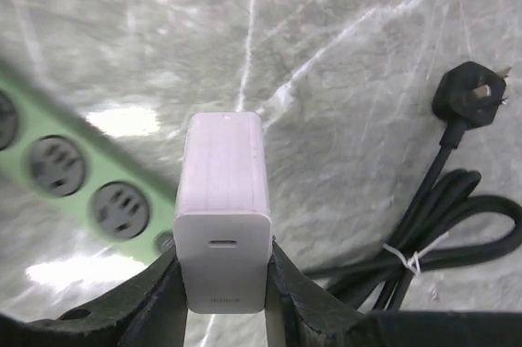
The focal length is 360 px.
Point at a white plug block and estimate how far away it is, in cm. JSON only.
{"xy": [223, 234], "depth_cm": 10.7}
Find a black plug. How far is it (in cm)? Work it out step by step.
Position in the image: (467, 102)
Endpoints: (460, 140), (475, 62)
Size in pixels = √((475 - 460)² + (140 - 62)²) = 79 px
Physical size ≈ 4.8 cm
Depth = focal length × physical size / size in pixels = 360 × 4.8 / 79 = 21.9 cm
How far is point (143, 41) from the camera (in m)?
0.228
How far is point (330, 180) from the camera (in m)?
0.251
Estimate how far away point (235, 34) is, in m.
0.230
